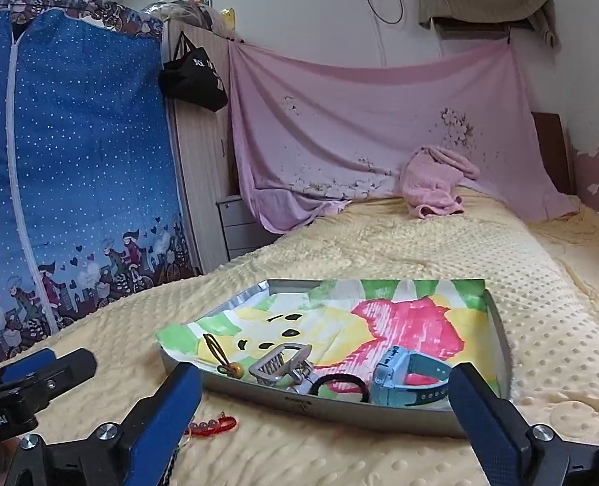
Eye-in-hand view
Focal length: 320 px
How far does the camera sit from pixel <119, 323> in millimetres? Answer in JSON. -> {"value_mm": 432}
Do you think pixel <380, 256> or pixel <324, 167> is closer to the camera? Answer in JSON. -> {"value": "pixel <380, 256>"}
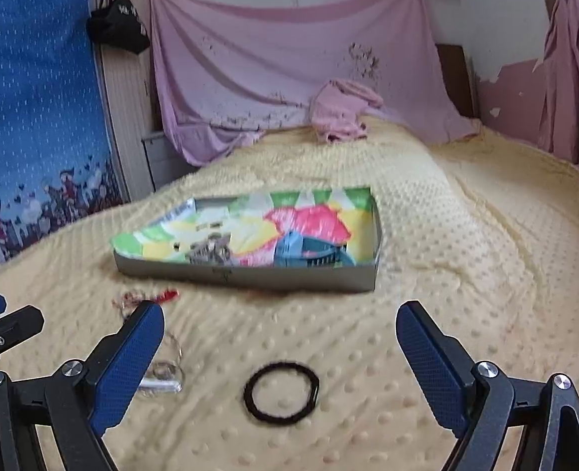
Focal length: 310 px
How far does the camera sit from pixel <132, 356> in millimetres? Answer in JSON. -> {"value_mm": 80}
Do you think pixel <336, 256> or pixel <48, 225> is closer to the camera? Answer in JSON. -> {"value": "pixel <336, 256>"}
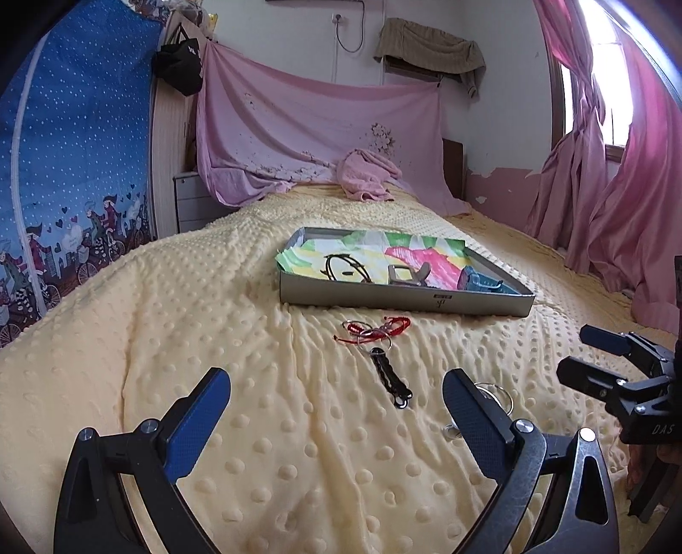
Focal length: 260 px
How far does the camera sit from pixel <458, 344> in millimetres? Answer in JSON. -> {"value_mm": 236}
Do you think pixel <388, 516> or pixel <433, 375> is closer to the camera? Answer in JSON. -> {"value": "pixel <388, 516>"}
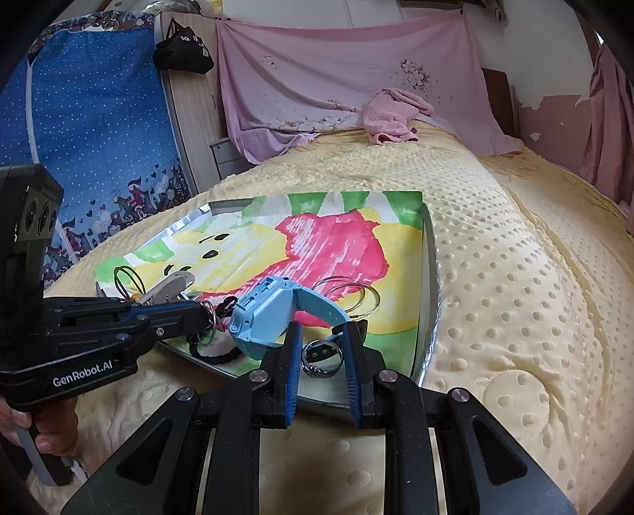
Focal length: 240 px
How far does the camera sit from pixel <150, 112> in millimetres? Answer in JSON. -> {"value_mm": 785}
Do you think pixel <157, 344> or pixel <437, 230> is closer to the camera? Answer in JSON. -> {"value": "pixel <157, 344>"}
